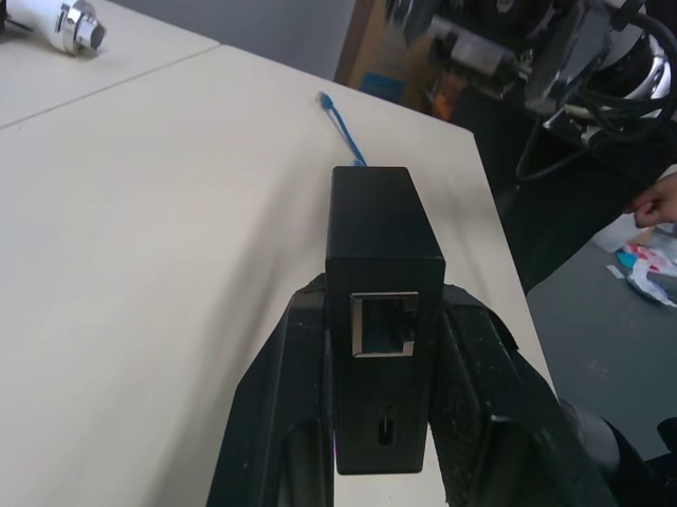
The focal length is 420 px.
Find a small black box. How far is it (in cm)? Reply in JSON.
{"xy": [384, 254], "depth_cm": 7.1}
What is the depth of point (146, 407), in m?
0.17
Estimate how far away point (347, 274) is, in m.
0.07
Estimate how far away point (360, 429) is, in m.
0.08
